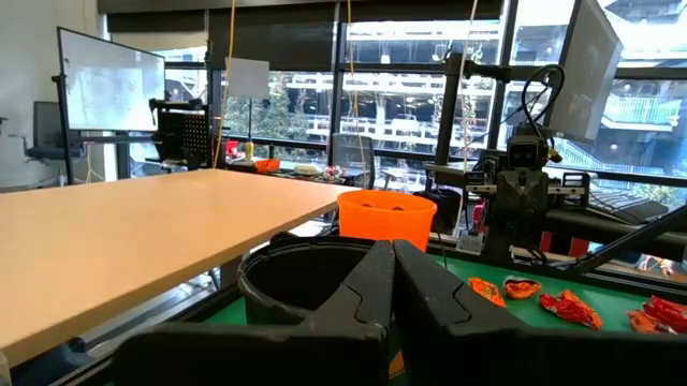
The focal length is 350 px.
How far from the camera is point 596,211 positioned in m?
0.95

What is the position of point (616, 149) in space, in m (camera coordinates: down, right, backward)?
(-0.372, 2.124, -2.705)

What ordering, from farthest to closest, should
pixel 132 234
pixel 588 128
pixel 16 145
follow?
pixel 16 145, pixel 588 128, pixel 132 234

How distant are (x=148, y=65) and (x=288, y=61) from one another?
1.54m

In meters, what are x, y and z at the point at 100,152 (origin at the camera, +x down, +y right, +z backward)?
(-0.454, -2.539, -3.551)

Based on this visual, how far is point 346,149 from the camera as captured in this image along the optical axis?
2959 millimetres

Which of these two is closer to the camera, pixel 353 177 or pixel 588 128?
pixel 588 128

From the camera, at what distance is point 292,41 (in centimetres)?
335.1

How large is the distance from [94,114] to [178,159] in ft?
5.01

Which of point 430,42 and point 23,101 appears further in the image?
point 23,101

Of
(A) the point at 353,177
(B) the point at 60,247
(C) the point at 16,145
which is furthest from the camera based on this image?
(C) the point at 16,145

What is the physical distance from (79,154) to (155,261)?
151.16 inches

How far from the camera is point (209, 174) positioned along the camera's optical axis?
4.653 feet

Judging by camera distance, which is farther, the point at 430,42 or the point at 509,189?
the point at 430,42

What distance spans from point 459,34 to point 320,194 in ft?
7.91

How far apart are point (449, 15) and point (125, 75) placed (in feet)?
10.24

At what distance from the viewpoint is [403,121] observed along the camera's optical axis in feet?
10.29

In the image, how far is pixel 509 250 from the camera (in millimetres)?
706

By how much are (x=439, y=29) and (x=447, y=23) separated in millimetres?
75

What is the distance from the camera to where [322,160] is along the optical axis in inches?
134.36

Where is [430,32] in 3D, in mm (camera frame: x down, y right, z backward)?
(-1402, 720, -2952)

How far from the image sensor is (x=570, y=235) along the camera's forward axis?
0.98 meters

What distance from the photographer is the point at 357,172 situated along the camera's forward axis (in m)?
2.47
